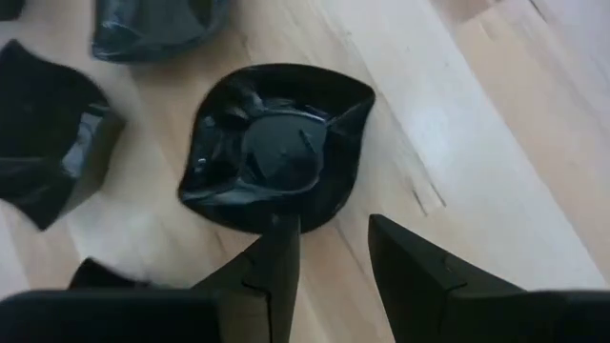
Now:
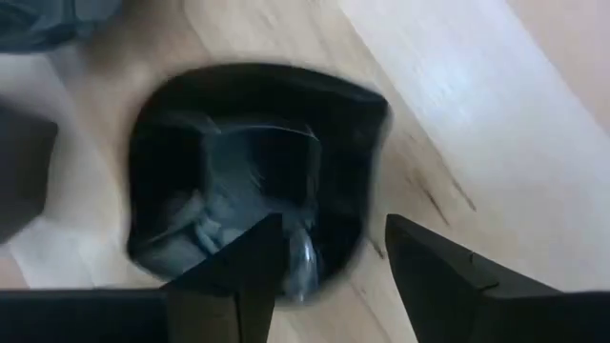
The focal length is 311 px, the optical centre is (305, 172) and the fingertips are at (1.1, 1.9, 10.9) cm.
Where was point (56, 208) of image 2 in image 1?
[113, 185]
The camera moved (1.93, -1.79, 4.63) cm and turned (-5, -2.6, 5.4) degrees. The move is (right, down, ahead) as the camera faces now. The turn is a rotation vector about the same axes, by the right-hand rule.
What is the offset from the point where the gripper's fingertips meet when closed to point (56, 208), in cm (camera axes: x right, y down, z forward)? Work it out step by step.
In image 1: (113, 185)
Lens distortion: small
Without the rotation = (113, 185) rotated by (5, 2.6, -5.4) degrees = (133, 175)
Shift in x = 133 - 56 = 77 px
Pixels from centre = 133 - 305 = -172 px
Depth = (focal length * move right - pixels from centre * move ahead) / shift = (311 * 1.93 - (-172) * 4.63) / 77 = (600.23 - (-796.36)) / 77 = 1396.59 / 77 = 18.1 cm
Right of the camera ≈ -14.7 cm
Down from the camera ≈ 2.1 cm
From the fingertips = (right, down, depth) - fingertips = (-14.7, 2.1, 18.1) - (1.1, 1.9, 10.9) = (-15.8, 0.2, 7.2) cm
Between the fingers? no
